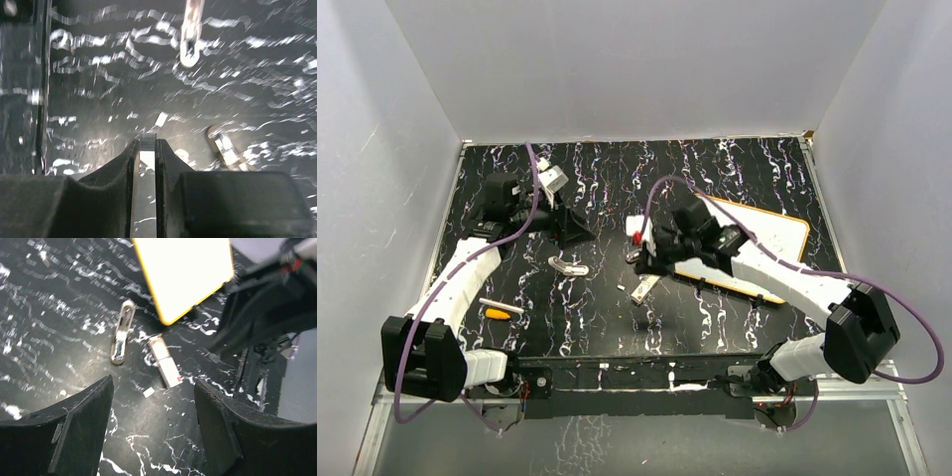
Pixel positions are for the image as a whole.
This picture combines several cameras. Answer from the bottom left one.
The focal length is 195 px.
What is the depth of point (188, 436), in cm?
36.4
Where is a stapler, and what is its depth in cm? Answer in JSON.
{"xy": [122, 332], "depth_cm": 36.1}
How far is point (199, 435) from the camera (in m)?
0.373
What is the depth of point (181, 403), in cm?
38.1
